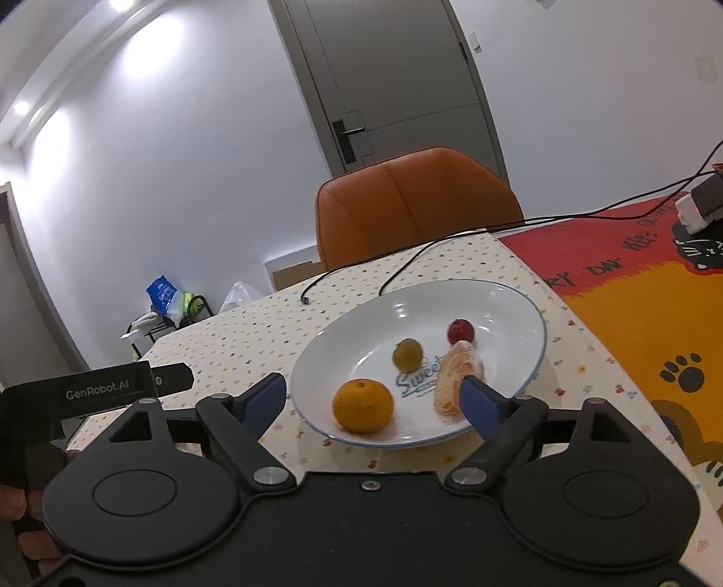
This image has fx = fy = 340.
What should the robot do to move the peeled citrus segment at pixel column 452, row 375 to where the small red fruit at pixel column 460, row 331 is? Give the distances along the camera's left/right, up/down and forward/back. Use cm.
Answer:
Right by 1.8 cm; up by 2.8 cm; forward by 4.6 cm
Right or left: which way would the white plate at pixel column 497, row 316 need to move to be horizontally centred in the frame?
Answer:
Left
